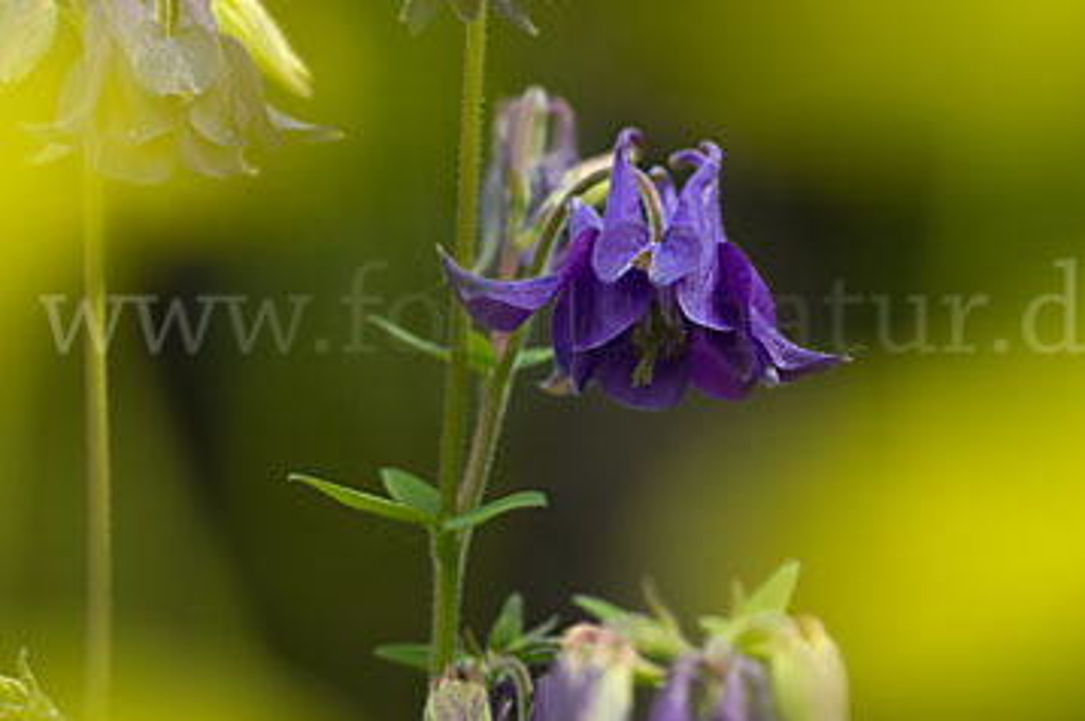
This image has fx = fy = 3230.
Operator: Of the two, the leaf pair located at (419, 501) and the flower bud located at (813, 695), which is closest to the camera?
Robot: the flower bud
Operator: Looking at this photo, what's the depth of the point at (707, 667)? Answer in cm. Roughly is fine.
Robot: 34 cm
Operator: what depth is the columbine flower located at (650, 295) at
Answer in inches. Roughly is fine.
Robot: 15 in
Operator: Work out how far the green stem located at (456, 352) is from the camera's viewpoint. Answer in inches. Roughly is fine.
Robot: 16 in
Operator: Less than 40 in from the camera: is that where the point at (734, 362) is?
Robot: yes
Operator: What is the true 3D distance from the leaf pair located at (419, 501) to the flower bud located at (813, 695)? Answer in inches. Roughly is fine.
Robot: 3 in
